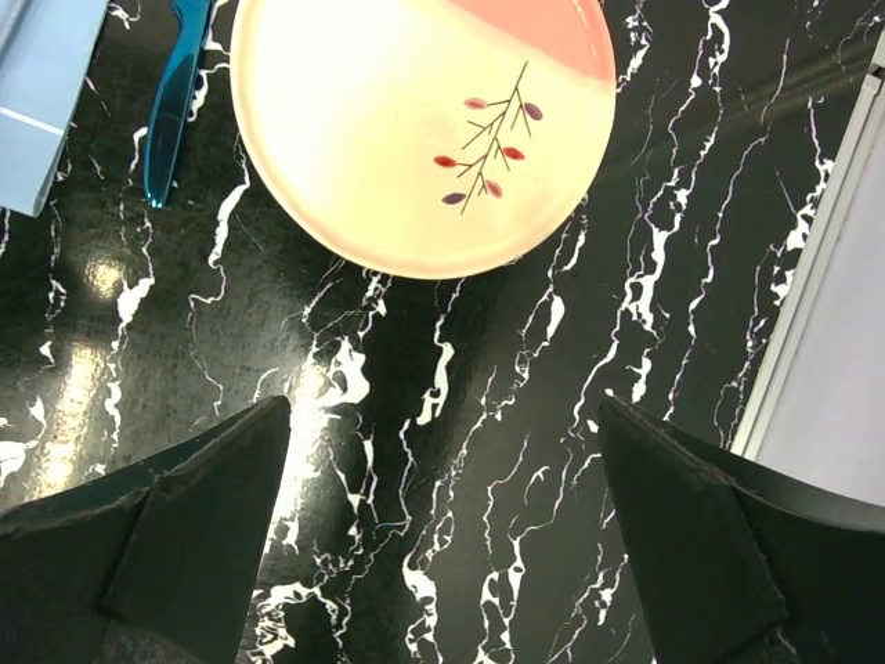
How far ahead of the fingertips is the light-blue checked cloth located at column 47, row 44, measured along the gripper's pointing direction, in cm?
approximately 20.8 centimetres

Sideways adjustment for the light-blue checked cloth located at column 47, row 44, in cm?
left: 20.0 centimetres

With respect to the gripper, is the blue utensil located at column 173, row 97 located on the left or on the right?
left

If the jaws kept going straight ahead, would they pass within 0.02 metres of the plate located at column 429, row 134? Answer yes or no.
no

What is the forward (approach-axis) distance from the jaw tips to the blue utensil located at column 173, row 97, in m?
approximately 0.200 metres

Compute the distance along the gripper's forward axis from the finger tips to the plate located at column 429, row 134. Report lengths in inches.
approximately 7.9 inches

